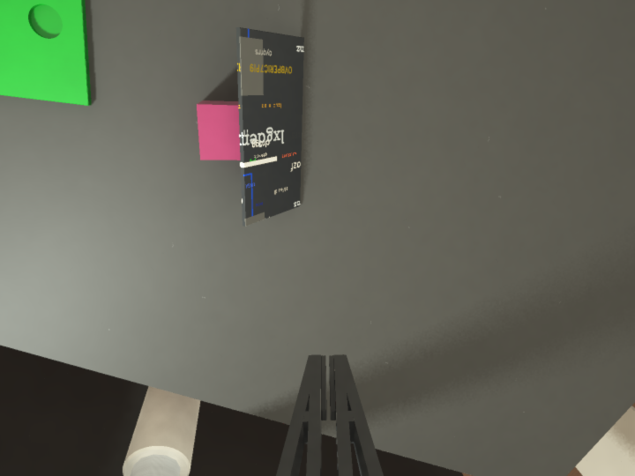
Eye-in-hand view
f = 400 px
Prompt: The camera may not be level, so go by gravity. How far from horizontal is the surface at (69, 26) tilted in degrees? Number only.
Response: 0

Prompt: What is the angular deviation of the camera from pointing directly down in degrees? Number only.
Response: 24

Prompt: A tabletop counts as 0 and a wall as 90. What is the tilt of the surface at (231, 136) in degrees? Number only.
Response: 0

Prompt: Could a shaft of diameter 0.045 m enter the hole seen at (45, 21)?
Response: no

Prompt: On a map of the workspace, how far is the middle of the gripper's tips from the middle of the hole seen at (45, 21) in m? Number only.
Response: 0.236

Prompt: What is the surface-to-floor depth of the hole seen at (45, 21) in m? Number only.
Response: 0.005

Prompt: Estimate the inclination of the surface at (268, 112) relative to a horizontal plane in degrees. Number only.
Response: 46

